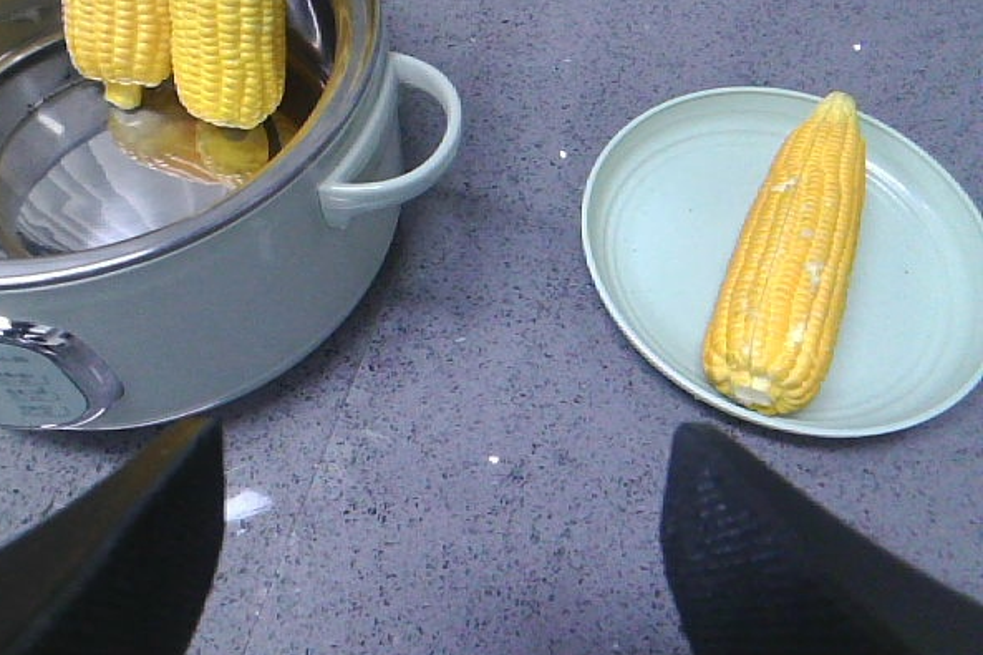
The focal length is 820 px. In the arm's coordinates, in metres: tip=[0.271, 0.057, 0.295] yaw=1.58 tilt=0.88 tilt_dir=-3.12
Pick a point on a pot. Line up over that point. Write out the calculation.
Pot: at (105, 292)
Going straight down, the gripper lands at: (446, 644)
Gap right in the image ≈ -0.109 m
Gap up in the image ≈ 0.090 m
Image right, in the arm's axes = (cos(yaw), sin(yaw)) = (cos(1.58), sin(1.58)) = (-0.009, 1.000)
Image up, in the arm's axes = (-sin(yaw), cos(yaw)) = (-1.000, -0.009)
Move = gap right * image right + gap up * image up = -0.109 * (-0.009, 1.000) + 0.090 * (-1.000, -0.009) = (-0.089, -0.110) m
New position = tip + move = (0.271, 0.057) + (-0.089, -0.110) = (0.182, -0.053) m
Distance to move = sqrt((-0.089)^2 + (-0.110)^2) = 0.141 m
Lined up before the move (within 0.02 m)? 0.141 >= 0.02, so no
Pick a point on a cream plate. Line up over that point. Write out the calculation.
Cream plate: at (675, 181)
Going straight down, the gripper lands at: (446, 644)
Gap right in the image ≈ 0.118 m
Gap up in the image ≈ 0.224 m
Image right, in the arm's axes = (cos(yaw), sin(yaw)) = (cos(1.58), sin(1.58)) = (-0.009, 1.000)
Image up, in the arm's axes = (-sin(yaw), cos(yaw)) = (-1.000, -0.009)
Move = gap right * image right + gap up * image up = 0.118 * (-0.009, 1.000) + 0.224 * (-1.000, -0.009) = (-0.225, 0.116) m
New position = tip + move = (0.271, 0.057) + (-0.225, 0.116) = (0.046, 0.173) m
Distance to move = sqrt((-0.225)^2 + 0.116^2) = 0.253 m
Lined up before the move (within 0.02 m)? 0.253 >= 0.02, so no
